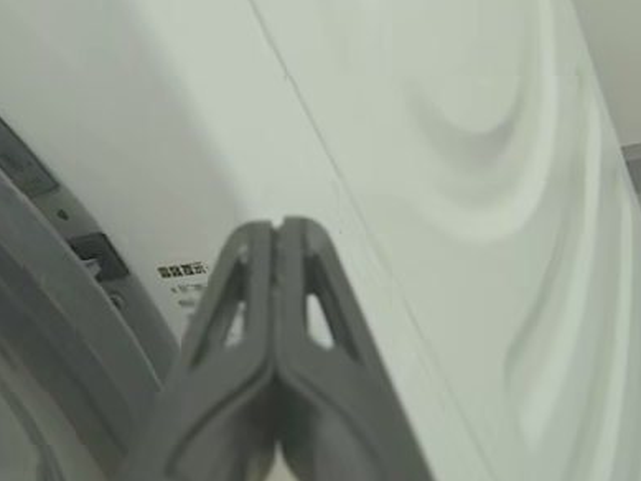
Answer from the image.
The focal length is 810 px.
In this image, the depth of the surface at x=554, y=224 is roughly 482 mm.
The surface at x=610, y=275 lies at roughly 568 mm from the camera.
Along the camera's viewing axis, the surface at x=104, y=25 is 227 mm out.
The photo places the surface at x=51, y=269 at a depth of 274 mm.
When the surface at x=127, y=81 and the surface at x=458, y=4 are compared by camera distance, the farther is the surface at x=458, y=4.
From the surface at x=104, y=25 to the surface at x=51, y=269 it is 90 mm.
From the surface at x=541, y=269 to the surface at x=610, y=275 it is 137 mm.
